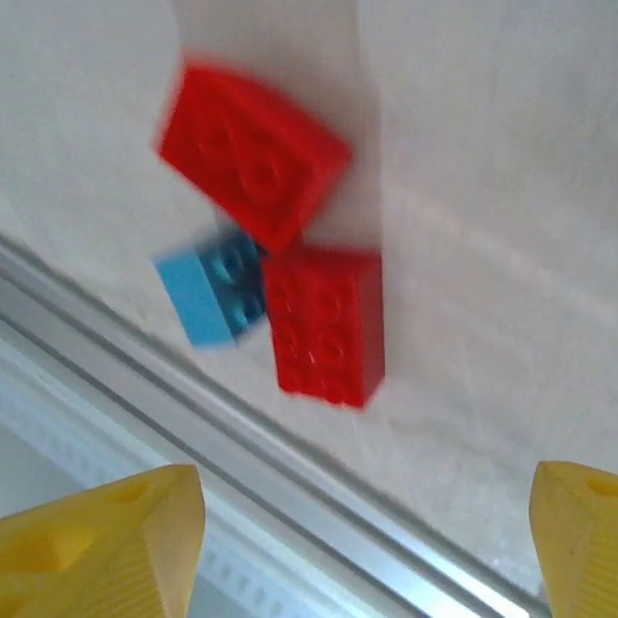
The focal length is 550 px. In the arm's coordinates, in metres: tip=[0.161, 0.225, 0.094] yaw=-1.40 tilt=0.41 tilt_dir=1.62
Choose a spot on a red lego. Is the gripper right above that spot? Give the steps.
Red lego: at (246, 144)
Where the gripper would land: (474, 299)
Offset right in the picture ≈ -0.059 m
Offset up in the picture ≈ 0.046 m
Picture right, in the arm's axes = (cos(yaw), sin(yaw)) = (cos(-1.40), sin(-1.40)) = (0.170, -0.985)
Picture up, in the arm's axes = (-sin(yaw), cos(yaw)) = (0.985, 0.170)
Move = offset right × picture right + offset up × picture up = -0.059 × (0.170, -0.985) + 0.046 × (0.985, 0.170) = (0.035, 0.066) m
New position = tip + move = (0.161, 0.225) + (0.035, 0.066) = (0.196, 0.291) m
Length of the move = √(0.035² + 0.066²) = 0.075 m
Lined up (within 0.02 m)? 0.075 ≥ 0.02, so no
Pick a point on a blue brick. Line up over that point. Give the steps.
Blue brick: at (212, 279)
Where the gripper would land: (474, 299)
Offset right in the picture ≈ -0.072 m
Offset up in the picture ≈ 0.005 m
Picture right, in the arm's axes = (cos(yaw), sin(yaw)) = (cos(-1.40), sin(-1.40)) = (0.170, -0.985)
Picture up, in the arm's axes = (-sin(yaw), cos(yaw)) = (0.985, 0.170)
Move = offset right × picture right + offset up × picture up = -0.072 × (0.170, -0.985) + 0.005 × (0.985, 0.170) = (-0.007, 0.072) m
New position = tip + move = (0.161, 0.225) + (-0.007, 0.072) = (0.154, 0.297) m
Length of the move = √((-0.007)² + 0.072²) = 0.072 m
Lined up before moving (within 0.02 m)? 0.072 ≥ 0.02, so no
